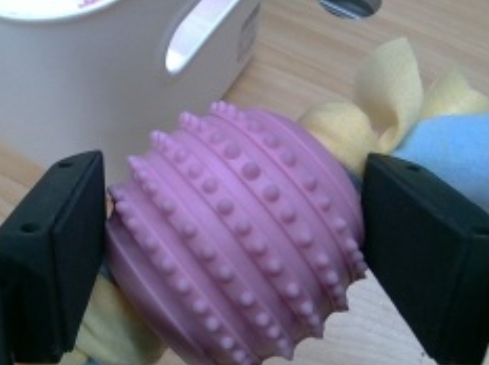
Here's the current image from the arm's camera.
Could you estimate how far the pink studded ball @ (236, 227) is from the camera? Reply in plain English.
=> In this image, the depth of the pink studded ball @ (236, 227) is roughly 8.0 centimetres.
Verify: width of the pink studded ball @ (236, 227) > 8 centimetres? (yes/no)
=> no
